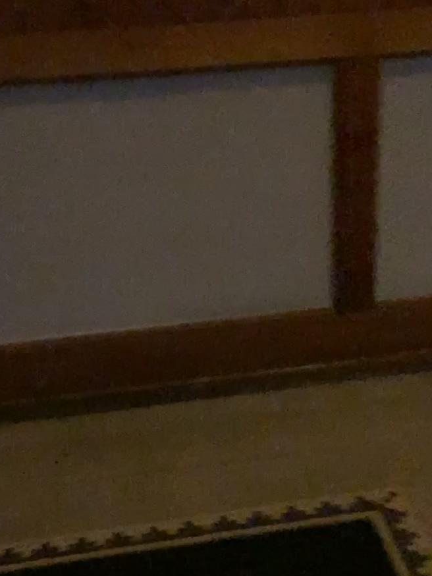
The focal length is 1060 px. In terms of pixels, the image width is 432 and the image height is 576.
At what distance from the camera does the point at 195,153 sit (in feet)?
8.66

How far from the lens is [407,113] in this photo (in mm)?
2667

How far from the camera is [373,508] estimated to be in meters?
2.36

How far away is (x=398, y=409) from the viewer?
2.75 metres

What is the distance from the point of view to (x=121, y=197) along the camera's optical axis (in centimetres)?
266

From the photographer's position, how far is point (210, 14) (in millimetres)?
2481

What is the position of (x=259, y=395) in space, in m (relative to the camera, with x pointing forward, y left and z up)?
(2.85, -0.12, -0.29)

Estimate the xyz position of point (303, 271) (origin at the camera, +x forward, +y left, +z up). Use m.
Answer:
(2.81, -0.23, 0.04)

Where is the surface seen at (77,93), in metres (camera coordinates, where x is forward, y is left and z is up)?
(2.54, 0.32, 0.45)

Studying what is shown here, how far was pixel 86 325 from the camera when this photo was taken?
109 inches

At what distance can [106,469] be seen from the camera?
2580 millimetres

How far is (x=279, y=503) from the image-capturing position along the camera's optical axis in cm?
241
